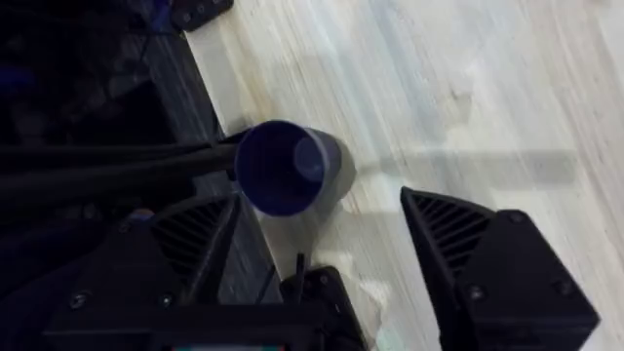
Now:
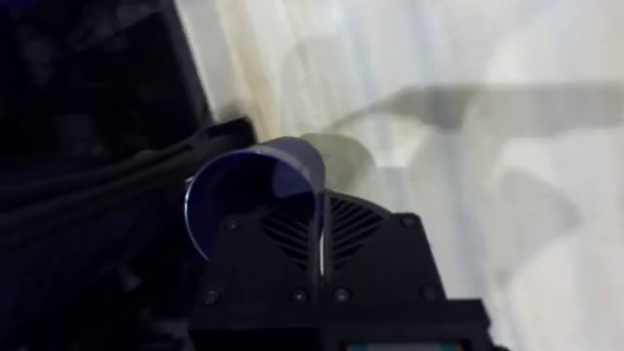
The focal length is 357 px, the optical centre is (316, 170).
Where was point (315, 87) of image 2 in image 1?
[311, 96]
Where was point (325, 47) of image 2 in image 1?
[317, 62]
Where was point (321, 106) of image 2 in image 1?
[317, 112]
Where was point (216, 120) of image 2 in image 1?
[225, 133]
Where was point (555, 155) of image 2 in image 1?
[516, 127]
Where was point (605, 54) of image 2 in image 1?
[538, 41]
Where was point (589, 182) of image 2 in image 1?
[548, 146]
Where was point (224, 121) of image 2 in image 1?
[233, 134]
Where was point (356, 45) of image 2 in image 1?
[342, 58]
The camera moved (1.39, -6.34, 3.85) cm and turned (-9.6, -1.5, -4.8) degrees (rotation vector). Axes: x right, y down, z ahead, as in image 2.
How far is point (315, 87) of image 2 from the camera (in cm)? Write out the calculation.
Same point in image 1: (311, 96)
Lens distortion: small
Without the rotation = (311, 96) rotated by (9.6, 1.5, 4.8) degrees = (329, 31)
Parallax in y = 31 - 87 = -56 px
Pixels from centre = 31 - 170 = -139 px
Depth = (focal length · move down - pixels from centre · move ahead) / parallax = (357 · (-6.34) - (-139) · 3.85) / (-56) = (-2263.38 - (-535.15)) / (-56) = -1728.23 / (-56) = 30.9 cm
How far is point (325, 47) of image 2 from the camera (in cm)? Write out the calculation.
Same point in image 1: (317, 62)
Lens distortion: small
Without the rotation = (317, 62) rotated by (9.6, 1.5, 4.8) degrees = (339, -7)
Parallax in y = -7 - 47 = -54 px
Pixels from centre = -7 - 170 = -177 px
Depth = (focal length · move down - pixels from centre · move ahead) / parallax = (357 · (-6.34) - (-177) · 3.85) / (-54) = (-2263.38 - (-681.45)) / (-54) = -1581.93 / (-54) = 29.3 cm
